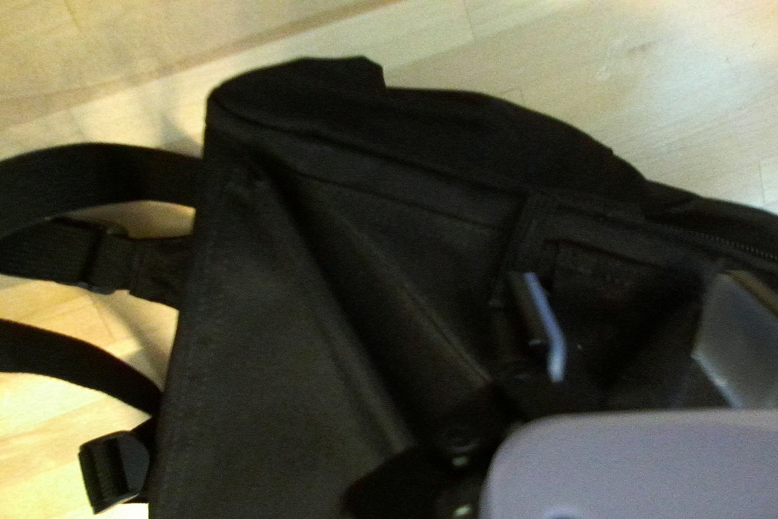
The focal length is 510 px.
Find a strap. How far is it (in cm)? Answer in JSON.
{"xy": [63, 179], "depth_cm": 22.6}
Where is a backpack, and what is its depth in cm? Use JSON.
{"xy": [424, 224], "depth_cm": 20.6}
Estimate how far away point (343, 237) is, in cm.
20.3
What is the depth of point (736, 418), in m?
0.081
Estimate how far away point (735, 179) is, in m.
0.306
